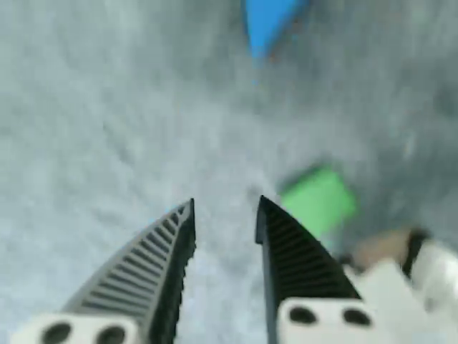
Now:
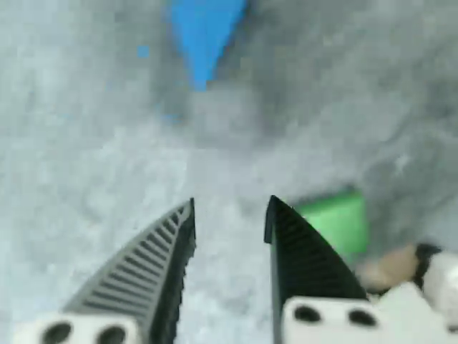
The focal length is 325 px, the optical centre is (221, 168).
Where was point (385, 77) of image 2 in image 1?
[401, 70]
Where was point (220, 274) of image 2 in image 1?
[226, 238]
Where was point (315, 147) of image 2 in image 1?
[332, 126]
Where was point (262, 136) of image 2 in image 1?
[288, 108]
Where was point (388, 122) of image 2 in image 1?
[398, 112]
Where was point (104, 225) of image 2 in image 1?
[130, 173]
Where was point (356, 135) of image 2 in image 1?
[369, 119]
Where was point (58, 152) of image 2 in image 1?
[104, 96]
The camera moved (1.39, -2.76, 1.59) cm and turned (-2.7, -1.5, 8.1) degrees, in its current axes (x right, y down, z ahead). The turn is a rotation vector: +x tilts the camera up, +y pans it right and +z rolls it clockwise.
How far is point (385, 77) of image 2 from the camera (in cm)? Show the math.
Same point in image 1: (401, 70)
Lens distortion: small
With the camera's turn undone = (401, 70) rotated by (2.7, 1.5, -8.1) degrees = (398, 26)
Disparity in y = 26 − 77 = -51 px
Pixels from centre = 26 − 168 = -142 px
Depth = (focal length × move down − pixels from centre × move ahead) / disparity = (325 × (-2.76) − (-142) × 1.59) / (-51) = (-897 − (-225.78)) / (-51) = -671.22 / (-51) = 13.2 cm
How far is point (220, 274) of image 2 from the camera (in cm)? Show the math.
Same point in image 1: (226, 238)
Lens distortion: small
With the camera's turn undone = (226, 238) rotated by (2.7, 1.5, -8.1) degrees = (243, 220)
Disparity in y = 220 − 274 = -54 px
Pixels from centre = 220 − 168 = 52 px
Depth = (focal length × move down − pixels from centre × move ahead) / disparity = (325 × (-2.76) − 52 × 1.59) / (-54) = (-897 − 82.68) / (-54) = -979.68 / (-54) = 18.1 cm
